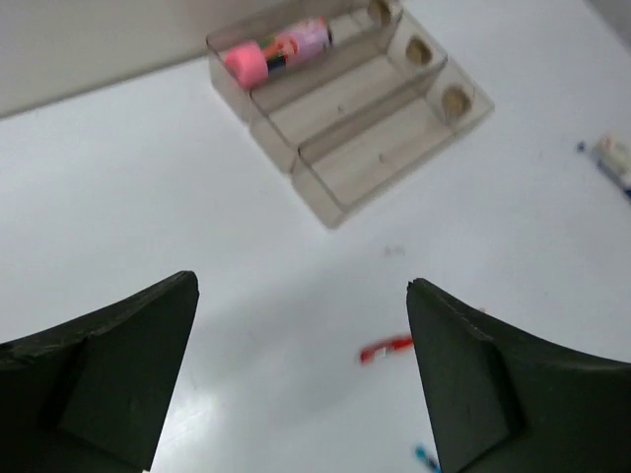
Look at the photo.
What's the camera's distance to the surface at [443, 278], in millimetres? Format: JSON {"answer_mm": 425}
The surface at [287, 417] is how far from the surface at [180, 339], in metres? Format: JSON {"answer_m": 0.25}
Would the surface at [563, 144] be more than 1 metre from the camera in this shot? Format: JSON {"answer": false}
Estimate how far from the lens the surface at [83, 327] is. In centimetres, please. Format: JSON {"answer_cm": 9}
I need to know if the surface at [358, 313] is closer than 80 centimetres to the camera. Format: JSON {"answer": true}
